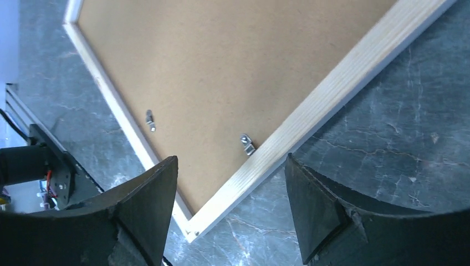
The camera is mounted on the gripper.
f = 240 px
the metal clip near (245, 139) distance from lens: 7 inches
